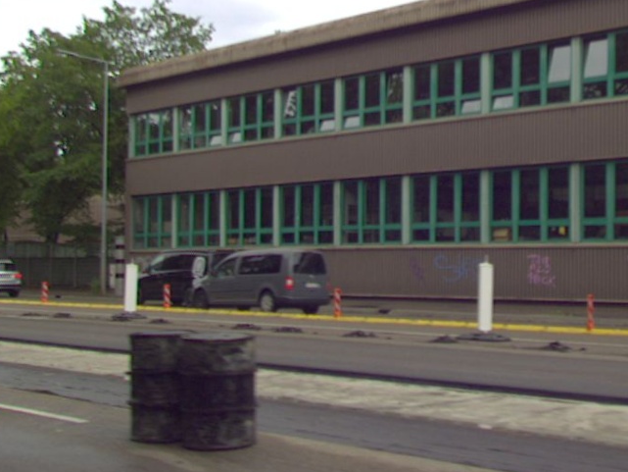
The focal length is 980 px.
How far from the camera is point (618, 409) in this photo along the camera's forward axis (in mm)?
9441

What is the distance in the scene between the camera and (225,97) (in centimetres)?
4308

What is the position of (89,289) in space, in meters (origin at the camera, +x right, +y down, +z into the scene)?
(-9.75, 2.30, 44.69)

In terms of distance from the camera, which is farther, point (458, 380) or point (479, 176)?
point (479, 176)

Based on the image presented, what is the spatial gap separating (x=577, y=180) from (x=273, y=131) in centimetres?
1663

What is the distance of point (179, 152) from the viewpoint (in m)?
46.0

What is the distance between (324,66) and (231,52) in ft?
18.9

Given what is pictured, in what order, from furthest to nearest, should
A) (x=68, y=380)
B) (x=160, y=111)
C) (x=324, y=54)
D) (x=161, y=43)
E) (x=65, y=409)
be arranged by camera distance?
(x=161, y=43) > (x=160, y=111) > (x=324, y=54) > (x=68, y=380) > (x=65, y=409)

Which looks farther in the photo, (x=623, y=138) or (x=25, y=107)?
(x=25, y=107)

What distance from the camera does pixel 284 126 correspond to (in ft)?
133

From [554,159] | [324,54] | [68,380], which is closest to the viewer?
[68,380]

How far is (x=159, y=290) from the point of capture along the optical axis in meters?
29.0

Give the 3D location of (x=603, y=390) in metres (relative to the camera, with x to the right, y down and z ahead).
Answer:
(3.14, 1.62, 10.26)

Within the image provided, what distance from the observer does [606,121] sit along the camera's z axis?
29.1 meters

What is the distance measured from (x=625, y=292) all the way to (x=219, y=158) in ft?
67.4

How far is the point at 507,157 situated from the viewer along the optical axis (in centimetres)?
3188

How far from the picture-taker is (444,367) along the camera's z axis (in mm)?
12692

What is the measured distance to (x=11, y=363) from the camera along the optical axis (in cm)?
1651

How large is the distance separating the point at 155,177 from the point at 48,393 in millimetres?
35032

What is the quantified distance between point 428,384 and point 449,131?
23114mm

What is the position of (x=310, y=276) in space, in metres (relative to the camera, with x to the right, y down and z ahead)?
(-0.04, 1.03, 26.18)

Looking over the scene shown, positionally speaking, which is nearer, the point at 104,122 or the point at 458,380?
the point at 458,380

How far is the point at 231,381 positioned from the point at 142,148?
4137 cm
